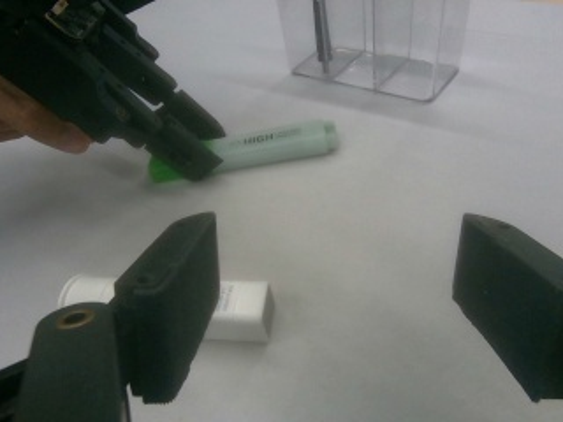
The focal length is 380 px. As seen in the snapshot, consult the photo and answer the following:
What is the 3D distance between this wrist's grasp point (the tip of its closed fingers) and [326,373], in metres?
0.068

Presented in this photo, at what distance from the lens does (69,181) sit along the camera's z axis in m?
0.271

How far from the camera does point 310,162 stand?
0.240m

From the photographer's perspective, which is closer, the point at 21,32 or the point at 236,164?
the point at 21,32

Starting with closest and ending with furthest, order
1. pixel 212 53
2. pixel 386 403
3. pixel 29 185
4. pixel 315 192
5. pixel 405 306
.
pixel 386 403, pixel 405 306, pixel 315 192, pixel 29 185, pixel 212 53

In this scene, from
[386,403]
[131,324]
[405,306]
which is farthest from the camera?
[405,306]

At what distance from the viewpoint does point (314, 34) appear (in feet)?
0.931

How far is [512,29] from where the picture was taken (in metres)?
0.320

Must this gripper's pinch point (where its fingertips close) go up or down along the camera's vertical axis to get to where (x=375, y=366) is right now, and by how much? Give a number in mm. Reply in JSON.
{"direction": "down", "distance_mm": 54}

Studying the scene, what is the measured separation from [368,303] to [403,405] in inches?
1.70

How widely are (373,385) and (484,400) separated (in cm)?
3.9

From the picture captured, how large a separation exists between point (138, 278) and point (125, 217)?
178mm

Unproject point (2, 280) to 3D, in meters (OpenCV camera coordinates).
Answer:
(-0.152, 0.038, 0.216)

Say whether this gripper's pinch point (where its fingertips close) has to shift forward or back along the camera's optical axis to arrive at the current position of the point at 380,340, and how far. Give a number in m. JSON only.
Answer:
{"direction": "forward", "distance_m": 0.042}

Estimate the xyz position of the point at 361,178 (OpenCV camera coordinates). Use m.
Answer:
(0.047, -0.019, 0.222)

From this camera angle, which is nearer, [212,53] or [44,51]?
[44,51]

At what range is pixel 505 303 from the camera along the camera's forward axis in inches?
3.01

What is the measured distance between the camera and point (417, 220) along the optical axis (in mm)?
192

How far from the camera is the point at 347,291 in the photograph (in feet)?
0.565

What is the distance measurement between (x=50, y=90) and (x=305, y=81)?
0.191 m

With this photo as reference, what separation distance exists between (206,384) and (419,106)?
21.9cm

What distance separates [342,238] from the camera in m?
0.194

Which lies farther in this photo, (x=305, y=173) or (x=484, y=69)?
(x=484, y=69)

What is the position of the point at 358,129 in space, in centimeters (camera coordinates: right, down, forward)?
(5.2, -5.5, 25.7)

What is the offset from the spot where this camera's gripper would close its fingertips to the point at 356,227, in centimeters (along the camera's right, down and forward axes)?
(2.4, 0.2, 8.5)

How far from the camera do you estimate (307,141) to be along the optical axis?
238 mm

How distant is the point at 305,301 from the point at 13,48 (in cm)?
16.6
